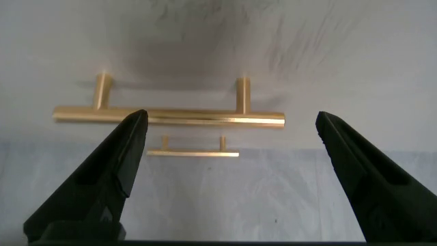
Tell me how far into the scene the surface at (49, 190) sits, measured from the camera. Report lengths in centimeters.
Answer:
roughly 51.7 cm
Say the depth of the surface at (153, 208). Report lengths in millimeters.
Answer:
roughly 520 mm
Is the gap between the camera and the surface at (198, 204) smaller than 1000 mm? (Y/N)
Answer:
Y
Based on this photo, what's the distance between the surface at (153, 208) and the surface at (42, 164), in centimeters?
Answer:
roughly 28.8 cm
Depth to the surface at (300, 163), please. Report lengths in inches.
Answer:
roughly 21.8 in
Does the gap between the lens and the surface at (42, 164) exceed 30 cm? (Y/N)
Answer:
Y
